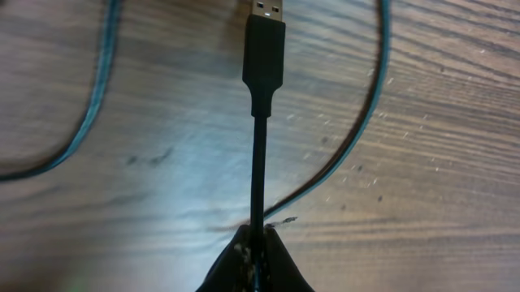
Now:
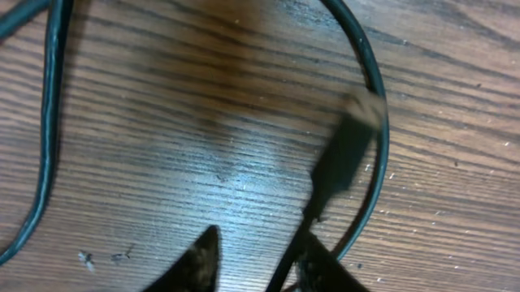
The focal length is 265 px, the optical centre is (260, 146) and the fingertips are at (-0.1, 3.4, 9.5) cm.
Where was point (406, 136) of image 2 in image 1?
[404, 43]
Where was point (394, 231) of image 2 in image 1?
[390, 134]
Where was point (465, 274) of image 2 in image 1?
[444, 176]
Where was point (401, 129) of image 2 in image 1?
[401, 36]
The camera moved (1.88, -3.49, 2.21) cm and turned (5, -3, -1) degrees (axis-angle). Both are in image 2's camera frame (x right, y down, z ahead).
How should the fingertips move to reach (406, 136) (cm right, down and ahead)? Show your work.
Same point in image 1: (404, 43)
Lens distortion: small
With the camera's turn undone = (404, 43) rotated by (-5, 3, 1) degrees = (420, 69)
Disparity in y = 69 - 136 = -67 px
Pixels from centre = 69 - 146 = -77 px
Depth = (focal length · move down - pixels from centre · move ahead) / disparity = (265 · (-3.49) - (-77) · 2.21) / (-67) = (-924.85 - (-170.17)) / (-67) = -754.68 / (-67) = 11.3 cm
Right of the camera = (x - centre x) · depth / focal length = (406 - 260) · 11.3 / 265 = 6.2 cm
Down from the camera = (y - centre y) · depth / focal length = (136 - 146) · 11.3 / 265 = -0.4 cm
From the fingertips = (right, down, depth) - fingertips = (6.2, -0.4, 11.3) - (-0.1, 3.4, 9.5) = (6.3, -3.8, 1.8) cm
Between the fingers? no
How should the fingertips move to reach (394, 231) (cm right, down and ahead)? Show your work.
Same point in image 1: (390, 134)
Lens distortion: small
With the camera's turn undone = (390, 134) rotated by (-5, 3, 1) degrees = (408, 160)
Disparity in y = 160 - 231 = -71 px
Pixels from centre = 160 - 146 = 14 px
Depth = (focal length · move down - pixels from centre · move ahead) / disparity = (265 · (-3.49) - 14 · 2.21) / (-71) = (-924.85 - 30.94) / (-71) = -955.79 / (-71) = 13.5 cm
Right of the camera = (x - centre x) · depth / focal length = (394 - 260) · 13.5 / 265 = 6.8 cm
Down from the camera = (y - centre y) · depth / focal length = (231 - 146) · 13.5 / 265 = 4.3 cm
From the fingertips = (right, down, depth) - fingertips = (6.8, 4.3, 13.5) - (-0.1, 3.4, 9.5) = (6.9, 0.9, 4.0) cm
Between the fingers? no
